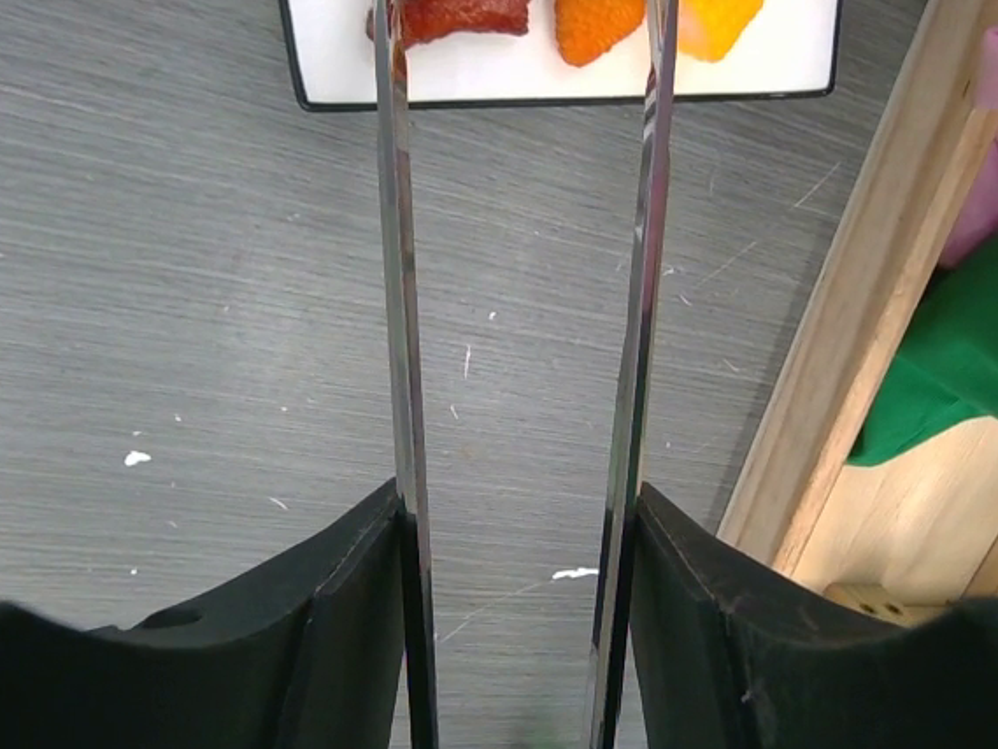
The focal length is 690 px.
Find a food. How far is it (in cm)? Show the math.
Position in the image: (600, 18)
Edge pixels: (555, 25), (639, 25)
Size in pixels = 639 − 555 = 84 px
Real size ≈ 3.1 cm
Distance = focal length × real size ÷ size in pixels = 690 × 3.1 ÷ 84 = 25.5 cm
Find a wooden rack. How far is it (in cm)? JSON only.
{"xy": [855, 334], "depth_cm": 32.2}
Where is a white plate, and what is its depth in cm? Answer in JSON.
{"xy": [556, 86], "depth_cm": 26.3}
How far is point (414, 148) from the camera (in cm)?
27.6
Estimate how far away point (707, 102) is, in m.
0.297
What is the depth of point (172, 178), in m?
0.259
